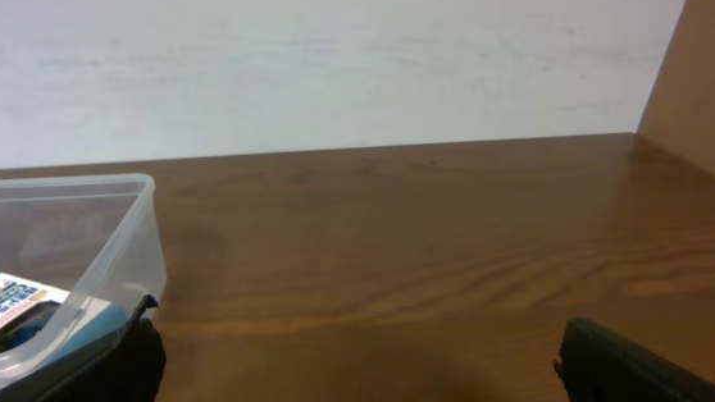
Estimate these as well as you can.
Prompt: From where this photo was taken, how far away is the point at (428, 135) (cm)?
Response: 63.3

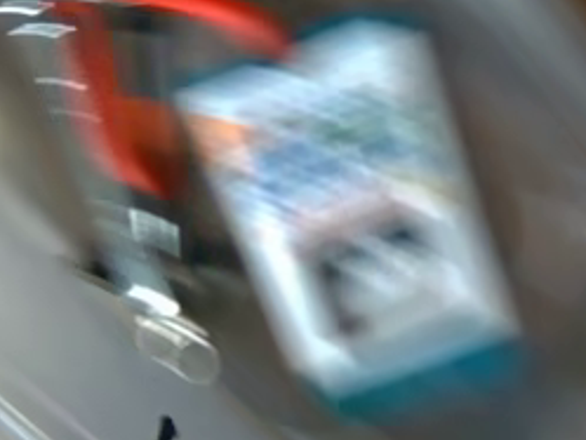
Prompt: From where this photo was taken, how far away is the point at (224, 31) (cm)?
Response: 30.0

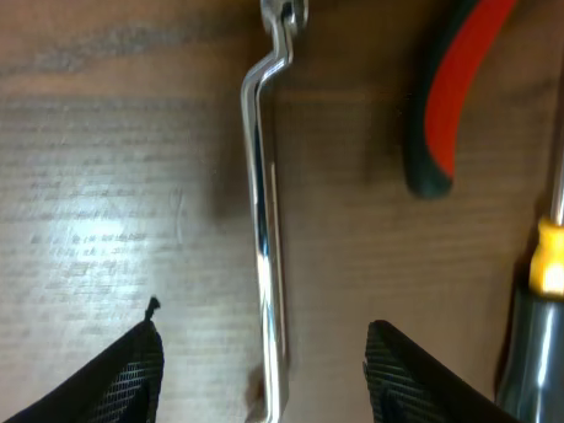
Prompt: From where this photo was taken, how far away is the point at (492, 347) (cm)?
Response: 15.6

